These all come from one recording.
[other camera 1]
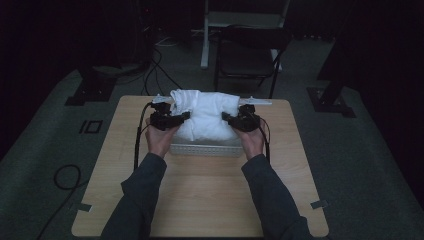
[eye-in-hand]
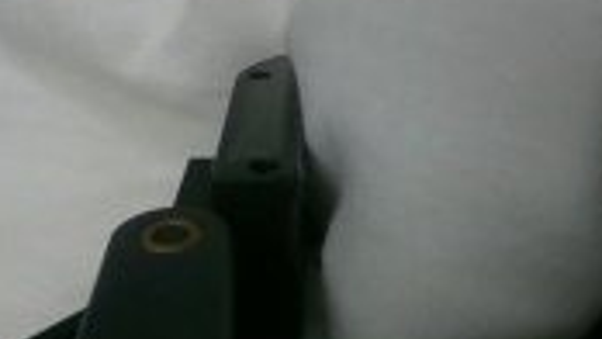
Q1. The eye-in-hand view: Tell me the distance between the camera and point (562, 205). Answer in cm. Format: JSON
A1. {"answer_cm": 7}

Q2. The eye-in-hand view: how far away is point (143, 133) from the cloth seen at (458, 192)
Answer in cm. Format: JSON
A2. {"answer_cm": 6}

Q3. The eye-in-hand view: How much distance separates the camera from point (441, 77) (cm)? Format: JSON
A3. {"answer_cm": 7}

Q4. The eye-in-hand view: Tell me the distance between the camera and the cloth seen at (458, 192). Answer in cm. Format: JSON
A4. {"answer_cm": 7}

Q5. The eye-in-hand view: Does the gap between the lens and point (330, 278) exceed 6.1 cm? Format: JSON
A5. {"answer": true}

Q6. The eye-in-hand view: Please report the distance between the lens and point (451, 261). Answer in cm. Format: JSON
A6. {"answer_cm": 7}

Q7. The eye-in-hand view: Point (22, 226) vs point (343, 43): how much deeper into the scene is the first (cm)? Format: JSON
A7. {"answer_cm": 4}

